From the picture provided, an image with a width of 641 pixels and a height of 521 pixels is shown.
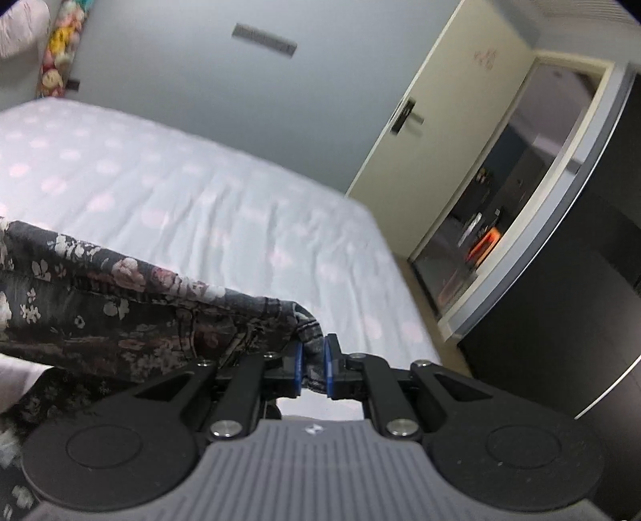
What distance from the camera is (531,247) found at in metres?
1.412

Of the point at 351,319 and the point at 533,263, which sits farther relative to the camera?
the point at 533,263

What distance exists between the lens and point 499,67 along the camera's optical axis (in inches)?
50.38

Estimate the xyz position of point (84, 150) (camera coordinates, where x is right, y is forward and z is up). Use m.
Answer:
(-0.666, 0.640, 0.364)

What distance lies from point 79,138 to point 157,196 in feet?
1.414

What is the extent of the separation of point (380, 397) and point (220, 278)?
1.726ft

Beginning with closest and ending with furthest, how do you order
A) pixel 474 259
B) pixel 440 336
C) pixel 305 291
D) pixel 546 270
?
1. pixel 305 291
2. pixel 546 270
3. pixel 440 336
4. pixel 474 259

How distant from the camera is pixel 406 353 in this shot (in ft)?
2.149

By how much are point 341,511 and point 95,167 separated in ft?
2.882

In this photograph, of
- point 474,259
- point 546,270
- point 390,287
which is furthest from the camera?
point 474,259

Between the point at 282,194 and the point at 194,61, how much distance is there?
1.185 metres

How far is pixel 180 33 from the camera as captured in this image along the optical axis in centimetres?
121.7

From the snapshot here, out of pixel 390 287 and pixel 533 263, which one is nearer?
pixel 390 287

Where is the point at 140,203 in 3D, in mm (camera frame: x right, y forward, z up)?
(-398, 605, 165)

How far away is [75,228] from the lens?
0.452 meters

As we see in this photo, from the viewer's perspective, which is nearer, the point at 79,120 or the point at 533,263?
the point at 79,120

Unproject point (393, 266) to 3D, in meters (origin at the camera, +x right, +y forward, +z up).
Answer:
(0.258, 0.971, 0.031)

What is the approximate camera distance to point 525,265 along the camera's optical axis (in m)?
1.455

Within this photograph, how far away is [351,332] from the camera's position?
624 millimetres

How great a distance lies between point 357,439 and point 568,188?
1998mm

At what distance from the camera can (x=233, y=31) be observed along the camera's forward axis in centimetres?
126.9

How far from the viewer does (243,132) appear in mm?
1601

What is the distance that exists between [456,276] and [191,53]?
8.827 feet
